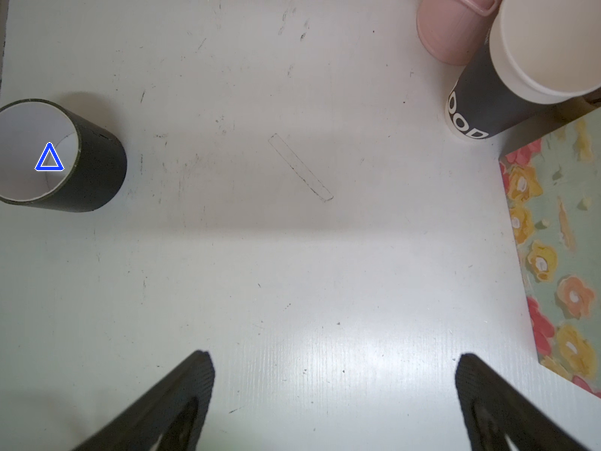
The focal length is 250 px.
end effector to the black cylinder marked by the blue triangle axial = 20.2cm
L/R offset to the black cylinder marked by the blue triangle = 29.0cm left
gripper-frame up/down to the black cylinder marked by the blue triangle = 3.1cm up
